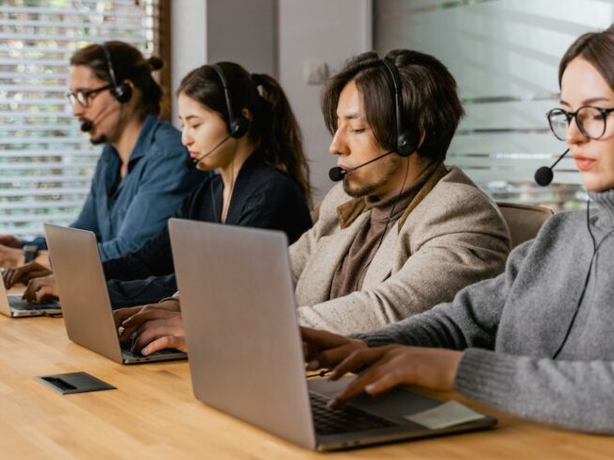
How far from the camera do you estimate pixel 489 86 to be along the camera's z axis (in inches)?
129

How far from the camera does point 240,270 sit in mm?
1098

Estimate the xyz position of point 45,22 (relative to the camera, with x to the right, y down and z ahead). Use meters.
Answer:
(-0.93, -0.74, 4.01)

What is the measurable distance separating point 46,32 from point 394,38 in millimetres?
1252

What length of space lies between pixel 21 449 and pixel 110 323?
18.9 inches

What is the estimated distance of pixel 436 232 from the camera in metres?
1.81

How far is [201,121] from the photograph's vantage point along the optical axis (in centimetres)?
259

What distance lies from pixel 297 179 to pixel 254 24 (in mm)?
1437

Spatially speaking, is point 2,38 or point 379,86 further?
point 2,38

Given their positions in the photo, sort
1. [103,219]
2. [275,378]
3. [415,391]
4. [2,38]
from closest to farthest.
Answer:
1. [275,378]
2. [415,391]
3. [103,219]
4. [2,38]

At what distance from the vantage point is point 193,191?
278 centimetres

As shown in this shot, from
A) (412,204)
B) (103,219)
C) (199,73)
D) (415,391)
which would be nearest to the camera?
(415,391)

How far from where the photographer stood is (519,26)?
3120 millimetres

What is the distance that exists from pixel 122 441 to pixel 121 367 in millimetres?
430

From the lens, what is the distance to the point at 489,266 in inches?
69.8

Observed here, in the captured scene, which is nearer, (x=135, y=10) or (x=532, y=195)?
(x=532, y=195)

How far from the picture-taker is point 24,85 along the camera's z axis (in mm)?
4015

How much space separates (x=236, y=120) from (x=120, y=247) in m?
0.55

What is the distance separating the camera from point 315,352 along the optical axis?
1.38 meters

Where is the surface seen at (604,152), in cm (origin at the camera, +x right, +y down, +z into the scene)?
(36, -10, 132)

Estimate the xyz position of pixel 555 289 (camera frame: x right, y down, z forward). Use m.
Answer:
(0.32, 0.08, 1.39)

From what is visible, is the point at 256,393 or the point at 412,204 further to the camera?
the point at 412,204

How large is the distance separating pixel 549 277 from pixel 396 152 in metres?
0.61
